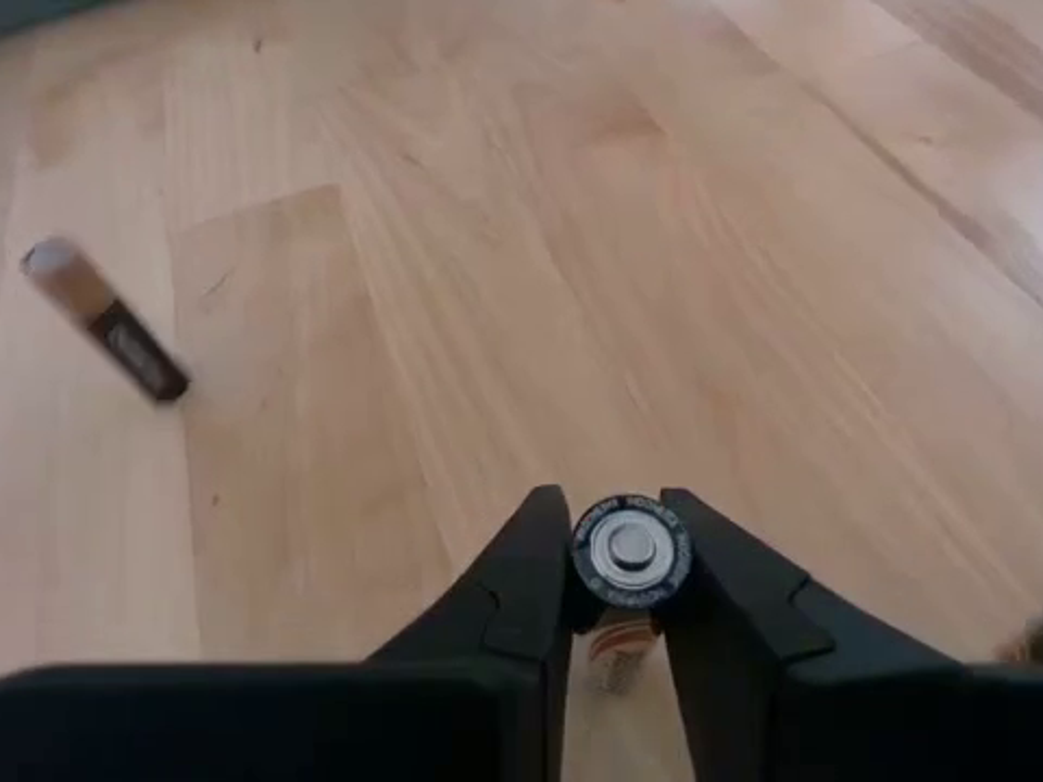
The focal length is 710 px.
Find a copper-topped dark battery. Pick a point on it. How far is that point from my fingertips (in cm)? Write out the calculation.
Where the fingertips would meet: pixel (627, 522), depth ≈ 11.0 cm
Copper-topped dark battery: pixel (57, 263), depth ≈ 12.9 cm
Ahead = object depth - fingertip depth = 12.9 - 11.0 = 1.9 cm
Right of the fingertips ≈ -10.3 cm
Down from the fingertips ≈ -4.4 cm
Total distance = √(ahead² + right² + down²) = √(1.9² + (-10.3)² + (-4.4)²) = 11.4 cm
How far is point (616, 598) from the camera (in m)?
0.079
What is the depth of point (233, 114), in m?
0.227
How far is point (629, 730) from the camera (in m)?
0.112
